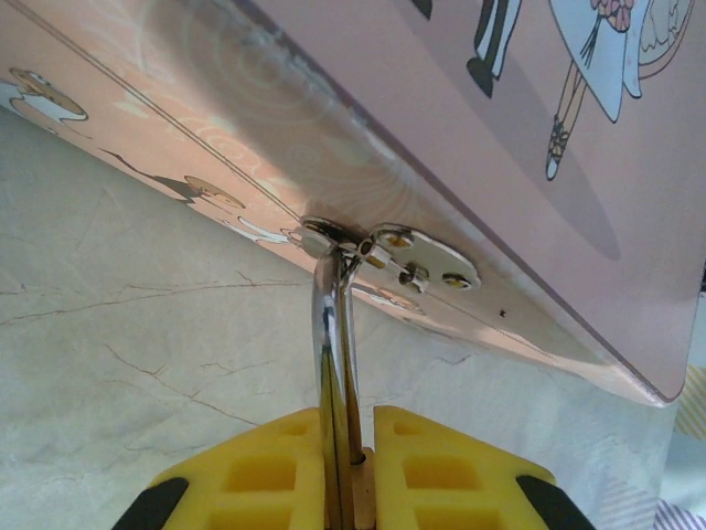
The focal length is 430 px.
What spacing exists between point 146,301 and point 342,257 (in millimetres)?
73

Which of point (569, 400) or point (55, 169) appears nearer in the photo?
point (55, 169)

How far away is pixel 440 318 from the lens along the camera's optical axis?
0.126m

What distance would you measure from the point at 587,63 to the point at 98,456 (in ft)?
0.492

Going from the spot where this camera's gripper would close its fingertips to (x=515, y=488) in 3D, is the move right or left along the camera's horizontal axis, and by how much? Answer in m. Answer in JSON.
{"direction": "right", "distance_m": 0.023}

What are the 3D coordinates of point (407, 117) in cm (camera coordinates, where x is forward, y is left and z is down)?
(5.2, -0.7, -1.8)

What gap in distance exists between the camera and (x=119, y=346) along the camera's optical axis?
4.66 inches

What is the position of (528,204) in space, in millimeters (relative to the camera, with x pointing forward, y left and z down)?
(71, -30, -10)

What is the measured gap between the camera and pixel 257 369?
14.7 cm

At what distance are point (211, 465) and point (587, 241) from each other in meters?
0.079

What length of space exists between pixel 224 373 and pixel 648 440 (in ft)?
1.607

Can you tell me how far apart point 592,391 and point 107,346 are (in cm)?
34.6

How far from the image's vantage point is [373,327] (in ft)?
0.583

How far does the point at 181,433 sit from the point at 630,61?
0.499 feet

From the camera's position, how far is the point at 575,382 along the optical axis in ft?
1.023

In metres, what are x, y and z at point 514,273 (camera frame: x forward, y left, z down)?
(0.071, -0.028, 0.001)

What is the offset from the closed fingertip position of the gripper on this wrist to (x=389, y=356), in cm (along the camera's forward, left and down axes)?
(9.3, -1.8, 0.3)

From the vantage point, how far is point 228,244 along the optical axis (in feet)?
0.442

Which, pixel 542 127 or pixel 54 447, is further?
pixel 54 447

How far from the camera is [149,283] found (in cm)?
12.1

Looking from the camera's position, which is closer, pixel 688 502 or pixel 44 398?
pixel 44 398

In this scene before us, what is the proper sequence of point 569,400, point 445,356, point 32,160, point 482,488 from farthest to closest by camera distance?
1. point 569,400
2. point 445,356
3. point 32,160
4. point 482,488

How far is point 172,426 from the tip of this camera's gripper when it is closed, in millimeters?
67

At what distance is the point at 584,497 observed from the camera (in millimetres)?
352

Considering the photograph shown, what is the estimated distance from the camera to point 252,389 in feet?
0.479

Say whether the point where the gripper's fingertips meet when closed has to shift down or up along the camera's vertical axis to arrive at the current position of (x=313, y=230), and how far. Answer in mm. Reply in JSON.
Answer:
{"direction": "up", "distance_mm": 42}

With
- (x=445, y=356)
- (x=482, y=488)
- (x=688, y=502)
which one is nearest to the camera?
(x=482, y=488)
